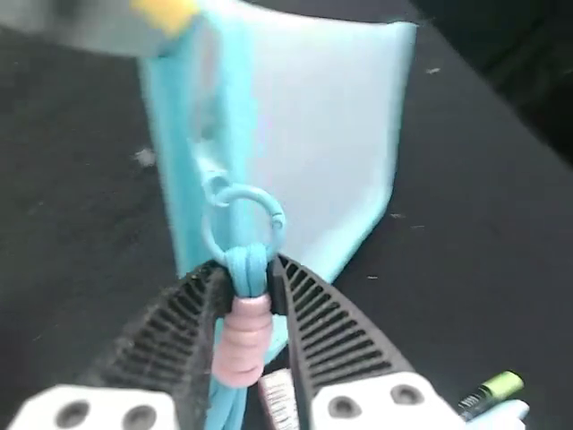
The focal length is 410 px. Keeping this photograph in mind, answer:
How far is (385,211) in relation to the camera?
304mm

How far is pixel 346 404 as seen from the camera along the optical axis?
0.247ft

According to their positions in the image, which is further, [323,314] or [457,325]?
[457,325]

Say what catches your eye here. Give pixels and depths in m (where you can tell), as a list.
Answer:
- pink bead (243, 336): 0.122 m
- blue cord (243, 262)

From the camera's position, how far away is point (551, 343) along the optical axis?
0.286 metres

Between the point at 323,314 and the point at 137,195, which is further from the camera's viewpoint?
the point at 137,195

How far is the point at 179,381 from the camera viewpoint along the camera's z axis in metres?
0.080

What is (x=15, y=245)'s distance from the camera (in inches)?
9.39

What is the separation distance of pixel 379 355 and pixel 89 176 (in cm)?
24.1

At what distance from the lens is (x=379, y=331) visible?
0.091 metres

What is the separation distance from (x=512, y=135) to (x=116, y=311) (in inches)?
14.40

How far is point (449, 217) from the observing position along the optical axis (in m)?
0.316

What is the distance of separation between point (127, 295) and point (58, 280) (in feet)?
0.128

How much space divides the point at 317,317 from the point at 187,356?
32 mm

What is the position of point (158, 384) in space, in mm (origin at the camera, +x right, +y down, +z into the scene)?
(-24, 34, 79)

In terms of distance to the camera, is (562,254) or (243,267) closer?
(243,267)

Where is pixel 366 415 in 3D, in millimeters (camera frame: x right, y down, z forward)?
(15, 37, 72)

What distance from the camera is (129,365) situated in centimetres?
8.2
